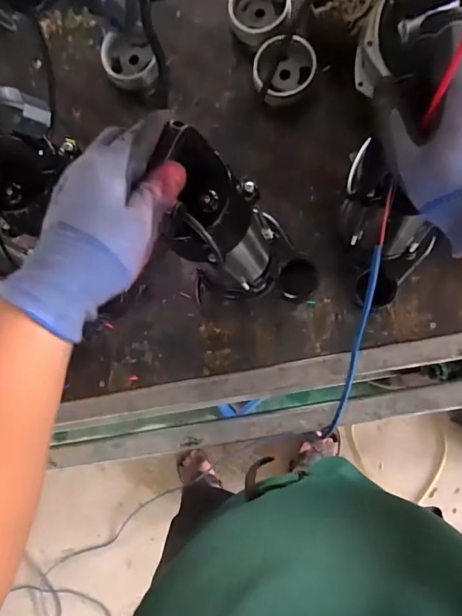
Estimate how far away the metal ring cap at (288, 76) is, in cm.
64.1
